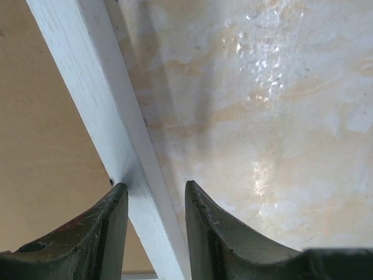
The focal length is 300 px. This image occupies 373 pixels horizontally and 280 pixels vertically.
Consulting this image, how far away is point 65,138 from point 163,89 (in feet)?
0.18

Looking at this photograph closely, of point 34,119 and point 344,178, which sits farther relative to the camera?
point 344,178

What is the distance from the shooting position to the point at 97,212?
9.8 cm

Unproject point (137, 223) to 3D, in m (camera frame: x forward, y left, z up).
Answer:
(0.162, 0.027, -0.045)

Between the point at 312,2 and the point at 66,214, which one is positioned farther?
the point at 66,214

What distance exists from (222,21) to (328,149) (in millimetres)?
87

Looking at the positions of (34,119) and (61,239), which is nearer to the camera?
(61,239)

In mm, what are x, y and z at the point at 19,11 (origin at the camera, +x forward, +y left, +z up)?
(116, 67, 52)

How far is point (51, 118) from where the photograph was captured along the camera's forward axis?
0.463 feet

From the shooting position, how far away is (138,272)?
20.2 cm

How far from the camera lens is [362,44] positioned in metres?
0.13

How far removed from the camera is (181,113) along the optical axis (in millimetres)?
151

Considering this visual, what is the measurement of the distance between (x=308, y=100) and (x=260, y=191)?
6.3cm

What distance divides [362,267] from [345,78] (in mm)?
122

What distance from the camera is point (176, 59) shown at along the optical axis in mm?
134

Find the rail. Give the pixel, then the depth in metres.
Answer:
(91, 80), 0.115 metres

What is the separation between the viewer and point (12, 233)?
188mm

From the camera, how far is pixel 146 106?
0.15 metres
